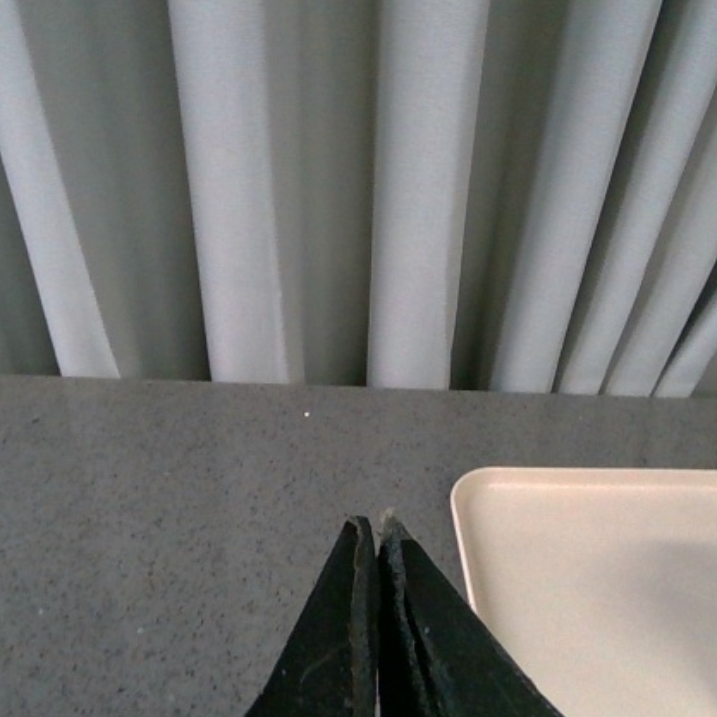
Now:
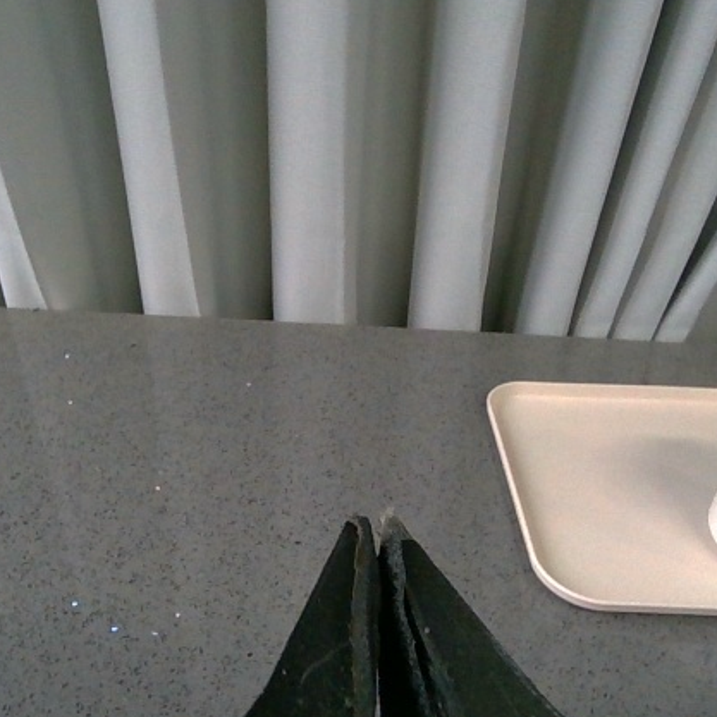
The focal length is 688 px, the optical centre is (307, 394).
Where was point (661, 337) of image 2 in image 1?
[662, 392]
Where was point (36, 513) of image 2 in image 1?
out of view
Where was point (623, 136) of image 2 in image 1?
[614, 164]
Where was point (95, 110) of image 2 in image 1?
out of view
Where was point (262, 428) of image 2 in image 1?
[173, 538]
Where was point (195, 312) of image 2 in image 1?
[114, 373]
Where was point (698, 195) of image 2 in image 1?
[707, 232]
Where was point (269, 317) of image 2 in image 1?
[205, 371]
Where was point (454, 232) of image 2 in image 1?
[413, 279]
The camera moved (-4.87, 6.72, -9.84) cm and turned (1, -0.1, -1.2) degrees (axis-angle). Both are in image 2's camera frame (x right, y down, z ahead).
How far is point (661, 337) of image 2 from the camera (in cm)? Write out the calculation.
Same point in image 1: (662, 392)
Lens distortion: small
Without the rotation = (662, 392) rotated by (-1, 0.1, 1.2) degrees = (663, 411)
Shift in y = 411 - 337 = 74 px
Pixels from centre = 411 - 394 = 17 px
Depth = (focal length * move down - pixels from centre * move ahead) / shift = (688 * 6.72 - 17 * (-9.84)) / 74 = (4623.36 - (-167.28)) / 74 = 4790.64 / 74 = 64.7 cm
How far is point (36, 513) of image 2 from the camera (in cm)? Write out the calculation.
Same point in image 1: out of view, so can't triangulate
Depth ≈ 43.3 cm
